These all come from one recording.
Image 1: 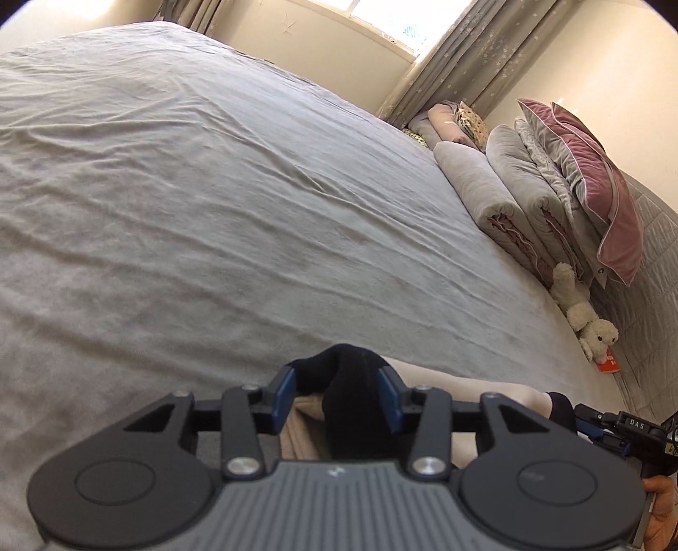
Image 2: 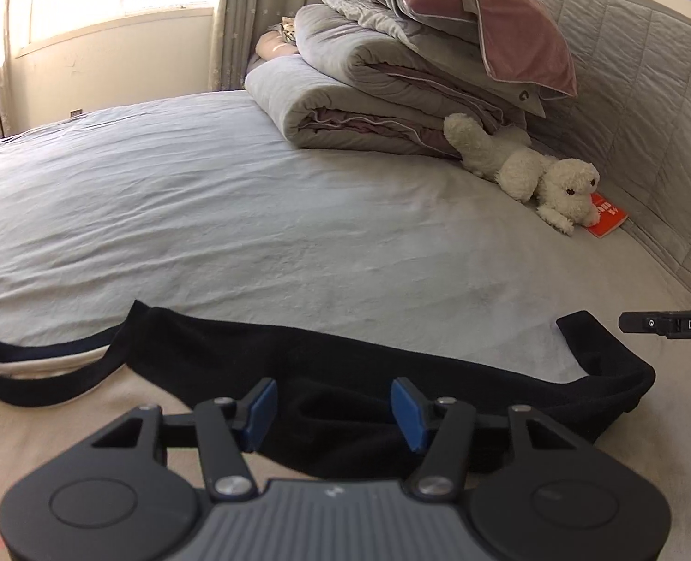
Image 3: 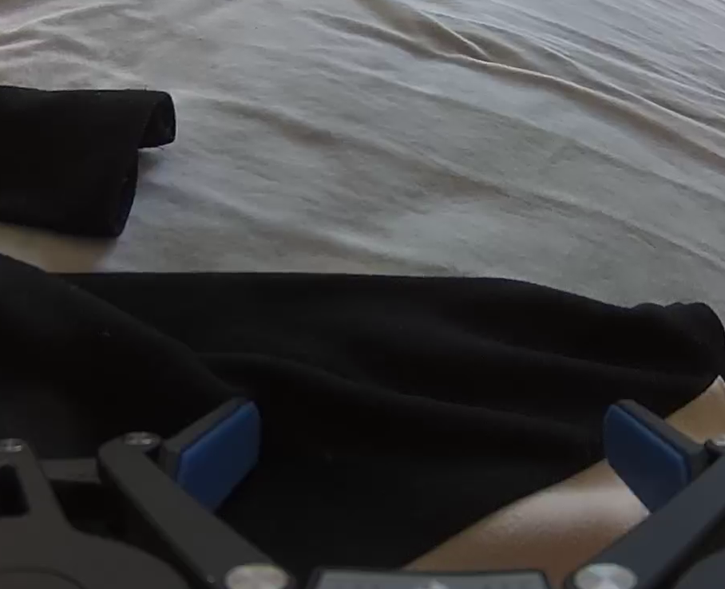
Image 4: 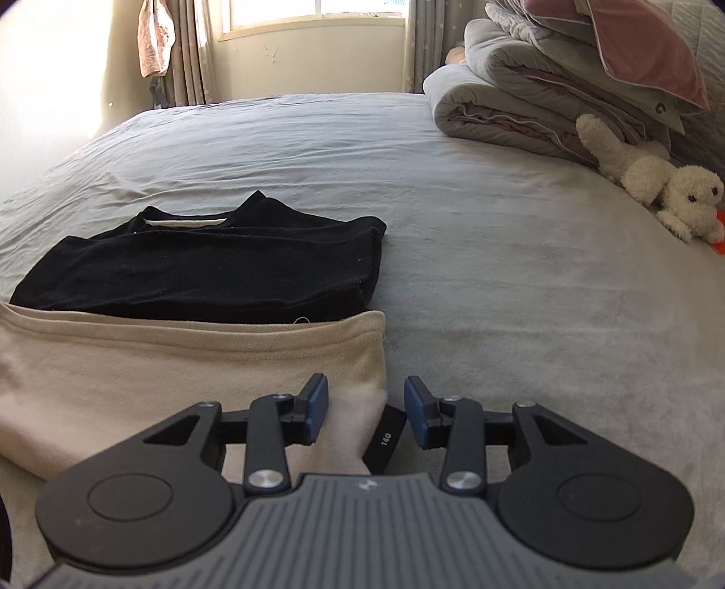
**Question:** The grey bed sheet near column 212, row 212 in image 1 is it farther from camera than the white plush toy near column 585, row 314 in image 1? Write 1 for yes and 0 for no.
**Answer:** 0

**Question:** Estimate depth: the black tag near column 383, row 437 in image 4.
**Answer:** 13.0 cm.

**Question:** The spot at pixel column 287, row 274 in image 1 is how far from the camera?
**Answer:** 27.0 cm.

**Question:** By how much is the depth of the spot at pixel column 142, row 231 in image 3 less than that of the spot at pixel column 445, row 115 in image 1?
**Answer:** 157.2 cm.

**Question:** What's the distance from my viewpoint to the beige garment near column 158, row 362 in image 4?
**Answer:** 18.5 cm.

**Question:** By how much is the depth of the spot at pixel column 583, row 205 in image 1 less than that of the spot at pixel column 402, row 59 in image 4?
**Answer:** 126.1 cm.

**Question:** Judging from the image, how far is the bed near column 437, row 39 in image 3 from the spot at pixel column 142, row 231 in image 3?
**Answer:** 23.5 cm.

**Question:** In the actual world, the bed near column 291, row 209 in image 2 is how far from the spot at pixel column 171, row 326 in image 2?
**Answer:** 22.2 cm.

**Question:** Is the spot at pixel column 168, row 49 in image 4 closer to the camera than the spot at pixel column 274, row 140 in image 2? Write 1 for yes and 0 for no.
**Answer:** 0

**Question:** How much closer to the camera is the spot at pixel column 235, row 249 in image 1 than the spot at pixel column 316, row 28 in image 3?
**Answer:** 7.9 cm.

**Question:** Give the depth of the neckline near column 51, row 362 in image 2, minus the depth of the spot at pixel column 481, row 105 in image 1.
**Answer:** -183.8 cm.

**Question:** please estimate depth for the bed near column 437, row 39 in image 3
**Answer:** 34.9 cm.

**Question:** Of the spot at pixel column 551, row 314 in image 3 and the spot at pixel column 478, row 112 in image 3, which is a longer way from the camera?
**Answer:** The spot at pixel column 478, row 112 in image 3.

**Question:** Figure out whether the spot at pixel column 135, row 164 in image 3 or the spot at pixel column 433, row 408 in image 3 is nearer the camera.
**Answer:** The spot at pixel column 433, row 408 in image 3.

